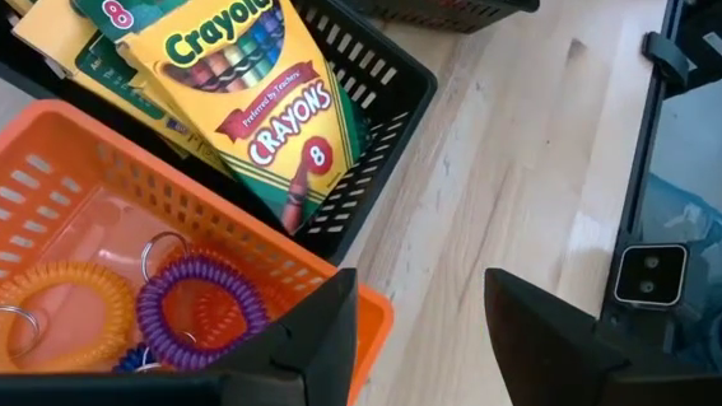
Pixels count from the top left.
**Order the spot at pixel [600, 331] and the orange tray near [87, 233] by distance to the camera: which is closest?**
spot at pixel [600, 331]

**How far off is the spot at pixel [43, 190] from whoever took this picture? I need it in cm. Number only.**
16.6

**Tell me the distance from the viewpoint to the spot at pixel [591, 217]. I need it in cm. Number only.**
29.9

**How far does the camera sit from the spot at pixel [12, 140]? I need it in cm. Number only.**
14.0

